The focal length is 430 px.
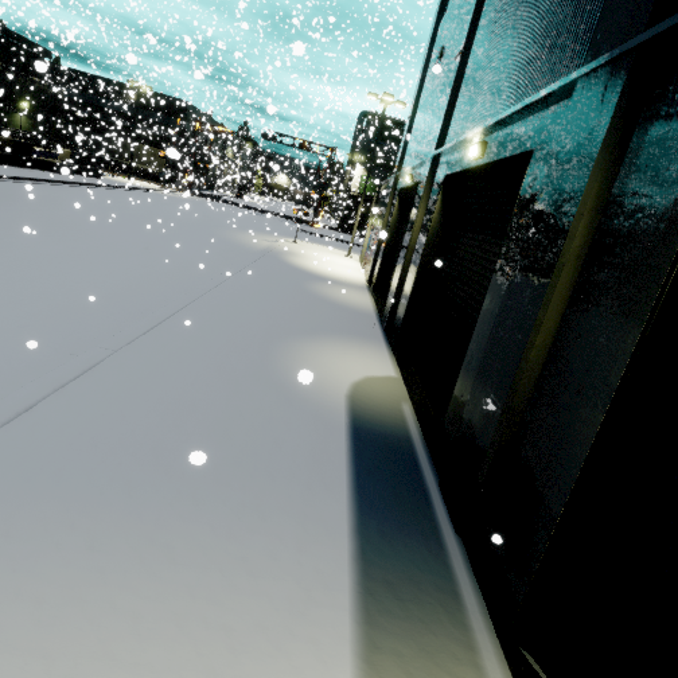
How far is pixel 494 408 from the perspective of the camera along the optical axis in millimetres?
4444

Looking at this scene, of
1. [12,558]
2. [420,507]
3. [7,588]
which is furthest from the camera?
[420,507]

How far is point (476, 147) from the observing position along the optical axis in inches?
289

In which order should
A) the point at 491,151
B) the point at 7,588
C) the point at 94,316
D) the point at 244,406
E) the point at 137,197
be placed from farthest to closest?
the point at 137,197 > the point at 94,316 > the point at 491,151 > the point at 244,406 > the point at 7,588

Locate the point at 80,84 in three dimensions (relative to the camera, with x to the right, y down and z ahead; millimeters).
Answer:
(-32861, -32650, 56008)

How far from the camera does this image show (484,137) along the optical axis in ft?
24.6

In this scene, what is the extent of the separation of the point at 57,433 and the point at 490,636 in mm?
4702

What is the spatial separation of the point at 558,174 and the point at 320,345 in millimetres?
6487

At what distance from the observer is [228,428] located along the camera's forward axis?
5.68 meters

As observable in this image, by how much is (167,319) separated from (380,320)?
258 inches

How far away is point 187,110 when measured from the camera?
58.1 m

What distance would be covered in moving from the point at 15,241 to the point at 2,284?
4632 millimetres

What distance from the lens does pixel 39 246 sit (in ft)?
43.3

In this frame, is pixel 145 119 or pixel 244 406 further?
pixel 145 119

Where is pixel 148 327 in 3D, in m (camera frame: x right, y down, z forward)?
(-3.55, -0.23, 8.30)

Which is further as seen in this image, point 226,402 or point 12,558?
point 226,402

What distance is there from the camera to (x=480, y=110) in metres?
8.17

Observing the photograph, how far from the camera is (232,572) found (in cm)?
367

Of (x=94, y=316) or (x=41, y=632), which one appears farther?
(x=94, y=316)

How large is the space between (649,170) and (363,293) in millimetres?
14139

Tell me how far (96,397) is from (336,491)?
3.31 metres

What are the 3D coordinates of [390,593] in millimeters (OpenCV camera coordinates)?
(463, 2211, 3787)

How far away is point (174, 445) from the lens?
5.09 meters
